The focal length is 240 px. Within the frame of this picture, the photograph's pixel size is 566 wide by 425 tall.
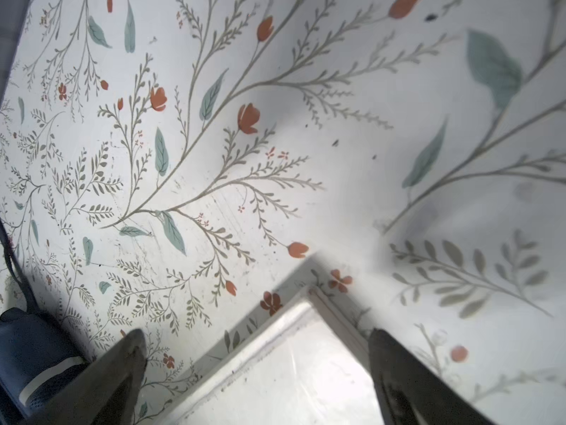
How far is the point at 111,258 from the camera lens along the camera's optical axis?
0.690ft

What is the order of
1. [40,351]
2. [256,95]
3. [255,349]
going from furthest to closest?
[40,351], [255,349], [256,95]

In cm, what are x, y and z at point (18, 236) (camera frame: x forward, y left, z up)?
(29.2, 36.4, -3.2)

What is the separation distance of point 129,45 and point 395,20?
16.9 cm

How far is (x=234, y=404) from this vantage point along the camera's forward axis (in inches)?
6.70

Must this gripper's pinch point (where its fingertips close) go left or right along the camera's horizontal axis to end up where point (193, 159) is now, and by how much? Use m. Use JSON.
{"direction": "left", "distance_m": 0.049}

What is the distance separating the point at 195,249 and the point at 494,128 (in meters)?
0.167

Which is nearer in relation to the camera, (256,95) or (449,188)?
(449,188)

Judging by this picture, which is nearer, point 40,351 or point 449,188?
point 449,188

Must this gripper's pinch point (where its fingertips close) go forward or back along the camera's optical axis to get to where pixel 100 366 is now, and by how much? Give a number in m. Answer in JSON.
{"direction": "back", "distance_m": 0.027}

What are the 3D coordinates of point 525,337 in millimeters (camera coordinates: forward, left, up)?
(105, -94, -46)

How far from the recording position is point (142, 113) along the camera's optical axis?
0.536 ft

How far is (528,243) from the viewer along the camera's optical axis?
99 mm

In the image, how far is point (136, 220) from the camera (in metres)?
0.187

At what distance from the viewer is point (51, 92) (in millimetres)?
204

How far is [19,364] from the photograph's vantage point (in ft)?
0.734

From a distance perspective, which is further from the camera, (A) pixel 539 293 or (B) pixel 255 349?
(B) pixel 255 349

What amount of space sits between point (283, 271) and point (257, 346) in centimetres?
4.9

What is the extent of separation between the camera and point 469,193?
10.3 cm

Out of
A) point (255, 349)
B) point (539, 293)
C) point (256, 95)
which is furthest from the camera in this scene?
point (255, 349)

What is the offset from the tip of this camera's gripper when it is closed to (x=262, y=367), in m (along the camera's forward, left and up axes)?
(0.060, 0.003, -0.045)

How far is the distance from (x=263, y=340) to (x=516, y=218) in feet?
0.429

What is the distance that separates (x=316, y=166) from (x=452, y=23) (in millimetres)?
70

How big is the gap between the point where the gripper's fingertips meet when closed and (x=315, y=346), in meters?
0.056

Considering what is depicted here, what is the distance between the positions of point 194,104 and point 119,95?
0.076m

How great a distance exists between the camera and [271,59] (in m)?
0.122

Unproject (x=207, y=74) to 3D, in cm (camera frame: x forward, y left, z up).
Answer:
(13.7, 4.6, 7.8)
